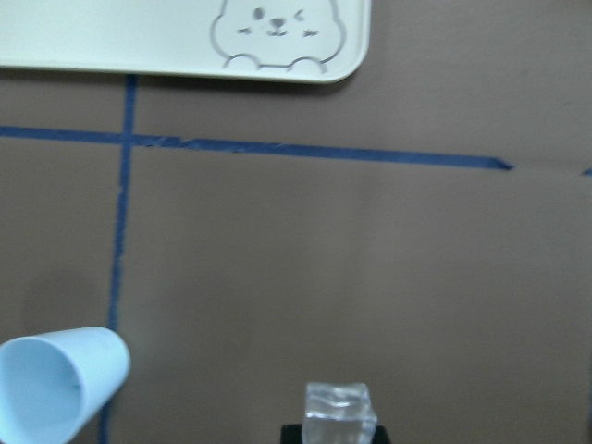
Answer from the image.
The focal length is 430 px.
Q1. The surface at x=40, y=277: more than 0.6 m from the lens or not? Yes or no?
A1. No.

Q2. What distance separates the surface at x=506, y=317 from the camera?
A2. Roughly 0.332 m.

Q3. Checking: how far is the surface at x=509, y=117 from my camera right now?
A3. Roughly 0.336 m.

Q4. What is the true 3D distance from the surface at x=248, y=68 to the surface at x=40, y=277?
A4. Roughly 0.253 m.

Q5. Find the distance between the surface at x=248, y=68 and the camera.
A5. Roughly 0.352 m.

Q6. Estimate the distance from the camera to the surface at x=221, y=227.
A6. Roughly 0.356 m.

